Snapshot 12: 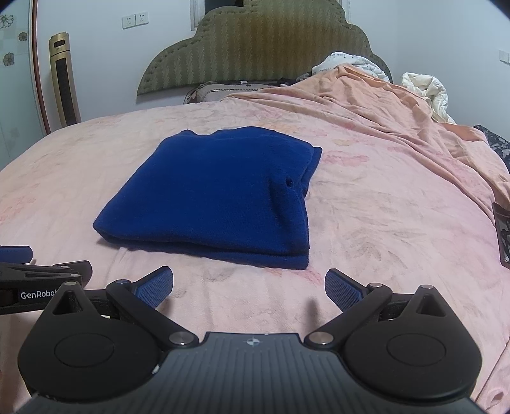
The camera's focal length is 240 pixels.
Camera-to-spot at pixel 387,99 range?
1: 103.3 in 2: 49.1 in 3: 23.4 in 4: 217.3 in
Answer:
3
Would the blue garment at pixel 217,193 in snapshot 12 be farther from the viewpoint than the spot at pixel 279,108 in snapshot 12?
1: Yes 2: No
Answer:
2
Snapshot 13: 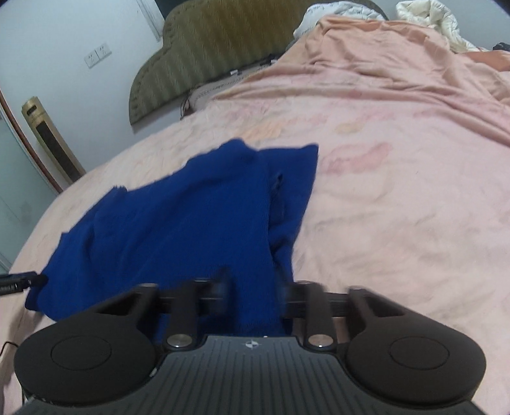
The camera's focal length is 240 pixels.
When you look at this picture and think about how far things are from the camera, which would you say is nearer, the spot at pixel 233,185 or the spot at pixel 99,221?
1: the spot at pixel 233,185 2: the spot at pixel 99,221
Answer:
1
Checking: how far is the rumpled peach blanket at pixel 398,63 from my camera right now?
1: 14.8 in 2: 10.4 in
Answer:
1
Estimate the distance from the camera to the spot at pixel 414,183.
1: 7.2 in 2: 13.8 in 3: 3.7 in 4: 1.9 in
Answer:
1
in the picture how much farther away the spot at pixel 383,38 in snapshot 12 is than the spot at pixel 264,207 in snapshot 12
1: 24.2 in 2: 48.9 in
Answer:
2
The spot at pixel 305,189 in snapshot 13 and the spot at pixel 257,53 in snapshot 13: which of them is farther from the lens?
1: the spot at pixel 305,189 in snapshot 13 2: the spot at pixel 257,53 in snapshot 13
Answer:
2
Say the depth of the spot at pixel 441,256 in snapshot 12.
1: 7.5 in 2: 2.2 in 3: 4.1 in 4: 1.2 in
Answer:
1
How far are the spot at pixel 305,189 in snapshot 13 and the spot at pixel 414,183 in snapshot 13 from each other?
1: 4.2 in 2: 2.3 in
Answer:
1
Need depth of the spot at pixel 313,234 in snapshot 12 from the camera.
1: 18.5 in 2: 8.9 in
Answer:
2
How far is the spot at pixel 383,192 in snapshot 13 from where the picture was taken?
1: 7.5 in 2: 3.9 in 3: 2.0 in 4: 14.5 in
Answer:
1
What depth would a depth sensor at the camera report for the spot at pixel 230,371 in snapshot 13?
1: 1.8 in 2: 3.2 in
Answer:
1
